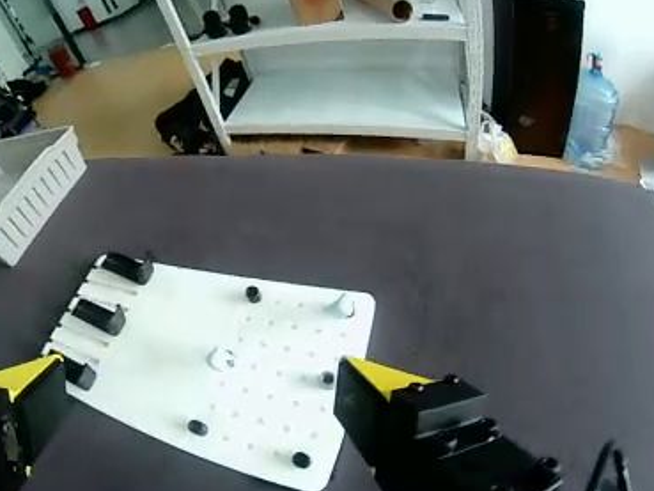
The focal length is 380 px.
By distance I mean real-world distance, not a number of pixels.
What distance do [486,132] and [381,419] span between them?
1.497 m

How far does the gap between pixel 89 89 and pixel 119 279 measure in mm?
3474

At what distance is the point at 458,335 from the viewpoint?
0.918 feet

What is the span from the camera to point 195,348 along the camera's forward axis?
0.288 m

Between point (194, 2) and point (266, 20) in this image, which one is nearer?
point (266, 20)

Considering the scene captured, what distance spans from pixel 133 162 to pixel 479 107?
1241 mm

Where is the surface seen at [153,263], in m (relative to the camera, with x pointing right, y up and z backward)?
(-0.176, -0.019, -0.353)

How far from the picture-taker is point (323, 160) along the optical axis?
43.1cm

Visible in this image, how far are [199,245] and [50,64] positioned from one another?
4.643 m

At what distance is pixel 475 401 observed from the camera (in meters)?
0.076

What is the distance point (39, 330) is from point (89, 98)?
3.211 meters

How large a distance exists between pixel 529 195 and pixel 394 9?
3.559ft

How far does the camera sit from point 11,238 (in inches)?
14.79

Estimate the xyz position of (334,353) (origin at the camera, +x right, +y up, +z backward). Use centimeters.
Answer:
(0.8, -8.1, -27.8)

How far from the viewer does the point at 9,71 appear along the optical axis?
9.503 feet

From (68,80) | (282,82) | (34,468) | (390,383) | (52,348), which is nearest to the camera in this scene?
(390,383)

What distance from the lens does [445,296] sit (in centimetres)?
30.3

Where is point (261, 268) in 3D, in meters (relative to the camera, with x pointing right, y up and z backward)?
(-0.060, -0.021, -0.343)

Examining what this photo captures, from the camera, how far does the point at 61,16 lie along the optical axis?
9.229 feet

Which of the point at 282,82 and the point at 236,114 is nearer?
the point at 236,114

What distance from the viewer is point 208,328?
0.300m

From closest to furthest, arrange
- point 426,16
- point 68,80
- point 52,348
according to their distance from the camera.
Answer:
point 52,348 → point 426,16 → point 68,80

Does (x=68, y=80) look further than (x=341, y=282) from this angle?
Yes
